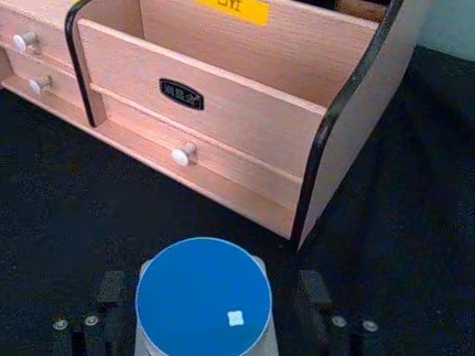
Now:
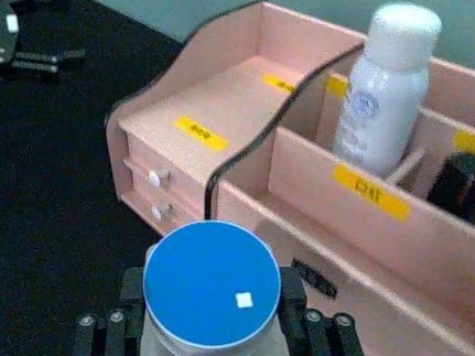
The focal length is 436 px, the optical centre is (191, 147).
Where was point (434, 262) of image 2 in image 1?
[300, 61]
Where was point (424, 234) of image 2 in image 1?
[286, 31]
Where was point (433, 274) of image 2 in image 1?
[302, 75]
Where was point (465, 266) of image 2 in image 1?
[325, 53]
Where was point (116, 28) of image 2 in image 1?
out of view
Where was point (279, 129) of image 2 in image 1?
out of view
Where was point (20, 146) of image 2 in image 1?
out of view
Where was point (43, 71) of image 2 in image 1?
out of view
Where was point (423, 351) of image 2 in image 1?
[285, 127]
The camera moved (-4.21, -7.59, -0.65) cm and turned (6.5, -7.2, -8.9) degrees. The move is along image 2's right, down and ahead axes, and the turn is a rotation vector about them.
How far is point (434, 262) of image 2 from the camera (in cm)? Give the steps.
Match in image 1: (300, 61)
Lens distortion: small
Without the rotation = (300, 61) rotated by (-6.5, 7.2, 8.9) degrees = (367, 131)
Parallax in y = 131 − 262 = -131 px
Pixels from centre = 131 − 147 = -16 px
Depth = (focal length × move down − pixels from centre × move ahead) ÷ parallax = (436 × (-7.59) − (-16) × (-0.65)) ÷ (-131) = (-3309.24 − 10.4) ÷ (-131) = -3319.64 ÷ (-131) = 25.3 cm
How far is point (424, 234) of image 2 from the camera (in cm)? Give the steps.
Match in image 1: (286, 31)
Lens distortion: small
Without the rotation = (286, 31) rotated by (-6.5, 7.2, 8.9) degrees = (356, 100)
Parallax in y = 100 − 234 = -134 px
Pixels from centre = 100 − 147 = -47 px
Depth = (focal length × move down − pixels from centre × move ahead) ÷ parallax = (436 × (-7.59) − (-47) × (-0.65)) ÷ (-134) = (-3309.24 − 30.55) ÷ (-134) = -3339.79 ÷ (-134) = 24.9 cm
